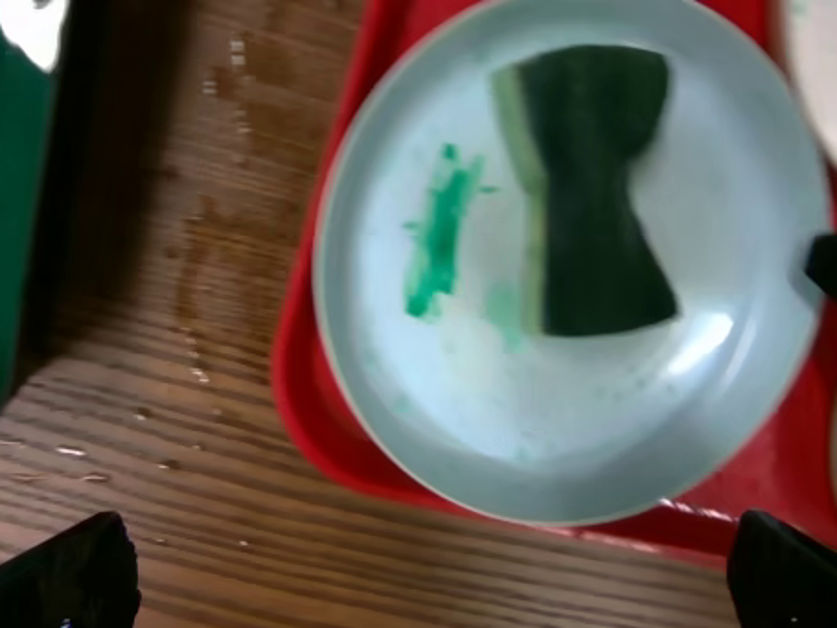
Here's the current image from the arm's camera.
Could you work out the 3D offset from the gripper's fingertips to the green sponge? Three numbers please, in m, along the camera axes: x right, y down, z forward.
[0.045, -0.104, 0.079]

